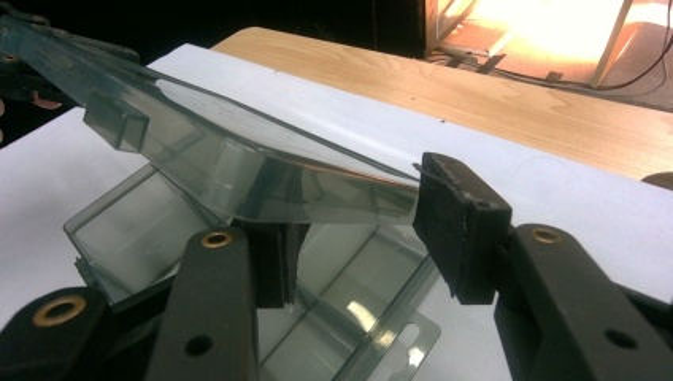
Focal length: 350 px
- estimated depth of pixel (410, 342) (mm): 135
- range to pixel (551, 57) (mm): 1428
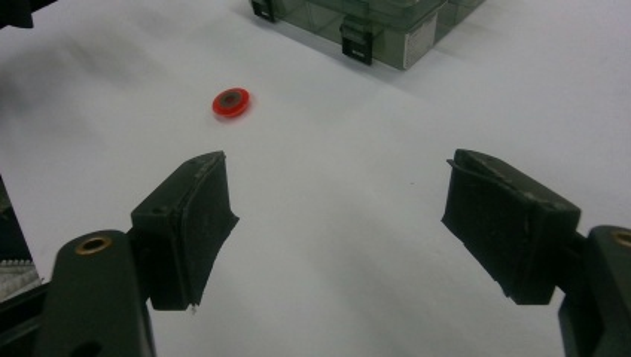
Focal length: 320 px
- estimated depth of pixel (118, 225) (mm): 205
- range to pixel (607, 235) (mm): 66
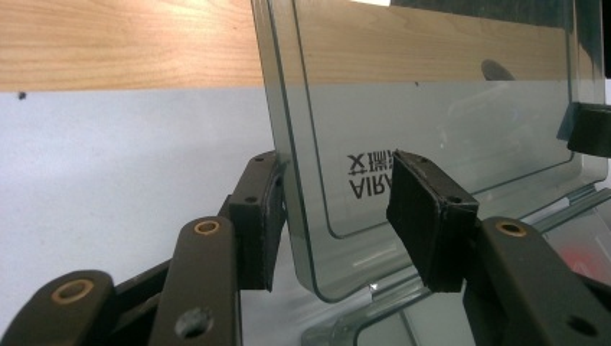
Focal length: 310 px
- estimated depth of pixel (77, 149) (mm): 111
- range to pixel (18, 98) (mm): 110
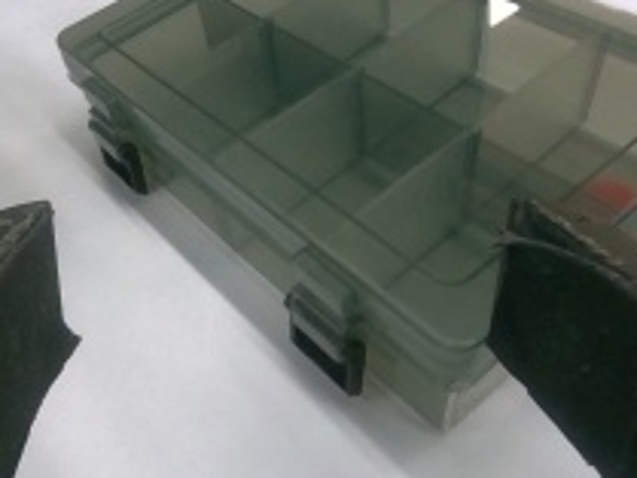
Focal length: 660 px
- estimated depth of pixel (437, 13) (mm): 246
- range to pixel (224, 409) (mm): 196
